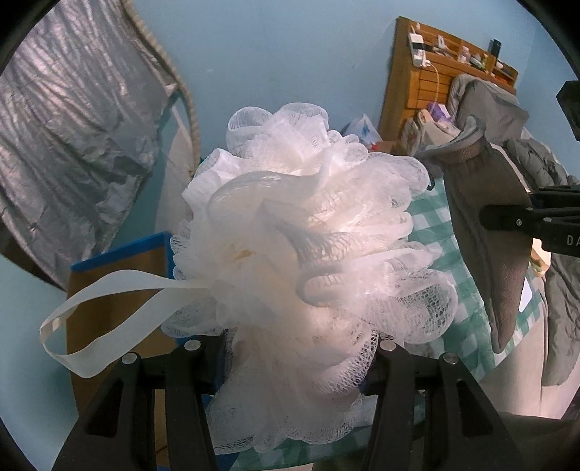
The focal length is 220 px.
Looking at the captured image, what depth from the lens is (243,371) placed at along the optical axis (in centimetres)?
7.4

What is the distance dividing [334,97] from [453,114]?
2.249ft

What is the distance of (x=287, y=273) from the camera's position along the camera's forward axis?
8.0 cm

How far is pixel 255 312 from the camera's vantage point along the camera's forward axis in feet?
0.251

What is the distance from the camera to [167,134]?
2.884ft

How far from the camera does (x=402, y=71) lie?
2.669 ft

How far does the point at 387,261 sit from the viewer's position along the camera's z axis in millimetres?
87

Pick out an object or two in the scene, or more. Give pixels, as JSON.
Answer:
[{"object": "white mesh bath pouf", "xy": [308, 247]}]

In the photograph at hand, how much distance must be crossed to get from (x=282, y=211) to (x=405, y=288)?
62 millimetres

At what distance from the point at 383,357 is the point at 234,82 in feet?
3.928

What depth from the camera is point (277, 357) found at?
74 millimetres

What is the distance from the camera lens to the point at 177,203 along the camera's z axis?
945 millimetres

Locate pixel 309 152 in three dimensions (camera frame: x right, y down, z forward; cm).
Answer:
(0.9, -3.8, 9.7)

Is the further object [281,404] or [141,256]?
[141,256]

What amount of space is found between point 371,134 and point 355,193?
122.4cm

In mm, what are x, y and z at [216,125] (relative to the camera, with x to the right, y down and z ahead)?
(-408, -619, 1090)

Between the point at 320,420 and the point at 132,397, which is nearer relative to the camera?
the point at 132,397

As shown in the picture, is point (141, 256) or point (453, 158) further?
point (141, 256)
